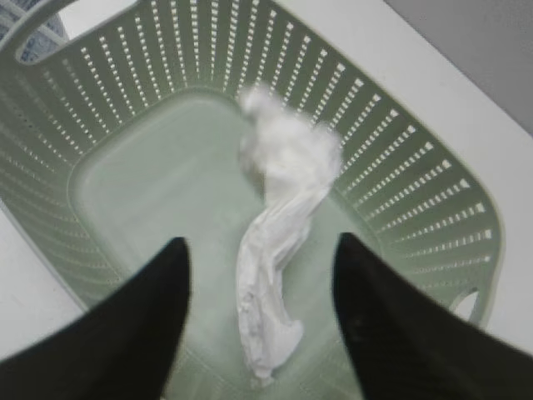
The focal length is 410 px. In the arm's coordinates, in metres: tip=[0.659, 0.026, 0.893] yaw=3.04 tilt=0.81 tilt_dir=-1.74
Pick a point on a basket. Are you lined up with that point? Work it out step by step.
Basket: at (122, 127)
Spot straight below the gripper: (247, 305)
Error right in the image ≈ -0.076 m
Error up in the image ≈ 0.106 m
Image right, in the arm's axes = (cos(yaw), sin(yaw)) = (cos(3.04), sin(3.04)) = (-0.995, 0.101)
Image up, in the arm's axes = (-sin(yaw), cos(yaw)) = (-0.101, -0.995)
Move = error right × image right + error up × image up = -0.076 × (-0.995, 0.101) + 0.106 × (-0.101, -0.995) = (0.065, -0.113) m
New position = tip + move = (0.659, 0.026) + (0.065, -0.113) = (0.724, -0.087) m
Distance to move = √(0.065² + (-0.113)²) = 0.130 m
Lined up (within 0.02 m)? 0.130 ≥ 0.02, so no
